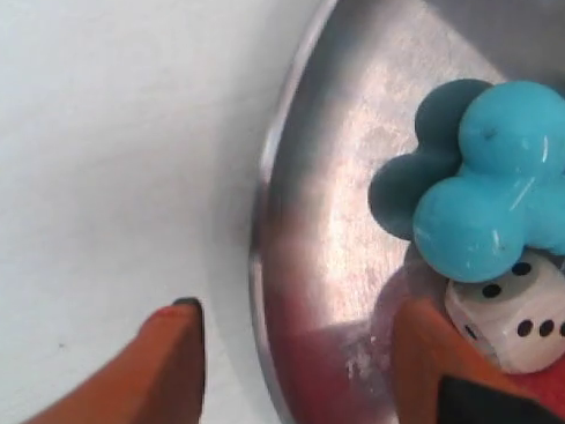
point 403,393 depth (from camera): 111 mm
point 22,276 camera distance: 148 mm
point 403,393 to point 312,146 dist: 70 mm
